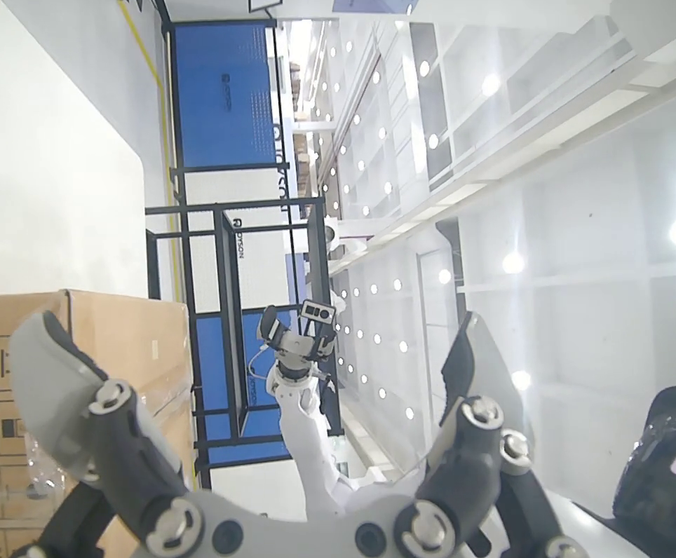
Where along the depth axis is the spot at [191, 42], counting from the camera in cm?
332

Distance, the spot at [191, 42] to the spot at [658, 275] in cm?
545

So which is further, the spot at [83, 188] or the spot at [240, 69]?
spot at [240, 69]

